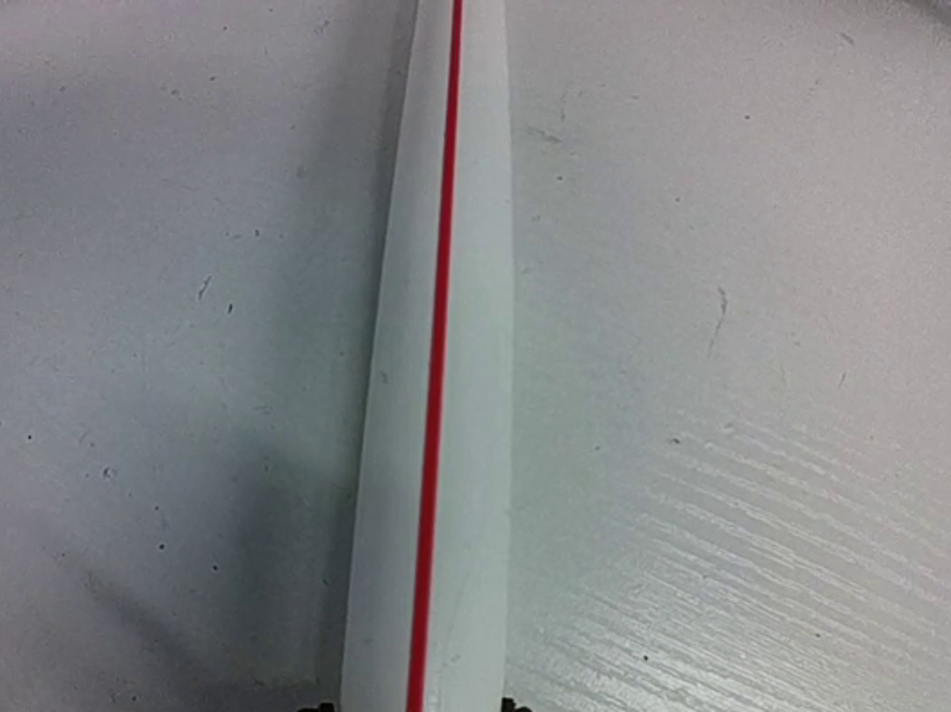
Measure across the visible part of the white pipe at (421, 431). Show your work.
Physical size: about 2.8 cm
Edge pixels: (364, 427), (511, 438)
Size in the image = sqrt((511 - 364)^2 + (438 - 427)^2) = 147 px
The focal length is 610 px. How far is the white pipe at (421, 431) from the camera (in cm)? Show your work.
Distance from the camera = focal length * physical size / size in the image = 610 * 2.8 / 147 = 11.6 cm
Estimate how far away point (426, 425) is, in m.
0.108
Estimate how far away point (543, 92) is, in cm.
15.0
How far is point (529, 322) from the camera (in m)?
0.125
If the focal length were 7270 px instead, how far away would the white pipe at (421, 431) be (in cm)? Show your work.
Distance from the camera = focal length * physical size / size in the image = 7270 * 2.8 / 147 = 138.5 cm
